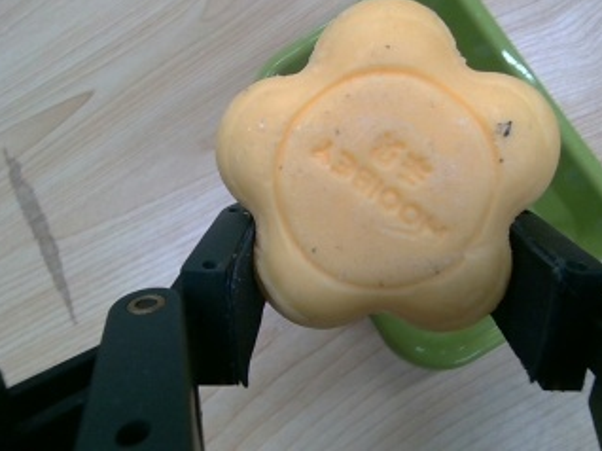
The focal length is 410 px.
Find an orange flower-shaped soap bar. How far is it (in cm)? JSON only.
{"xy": [389, 150], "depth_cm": 7.0}
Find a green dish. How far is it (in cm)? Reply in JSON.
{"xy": [584, 205], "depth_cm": 14.0}
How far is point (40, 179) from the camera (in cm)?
19.7
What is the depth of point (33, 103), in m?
0.20
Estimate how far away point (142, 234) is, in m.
0.19
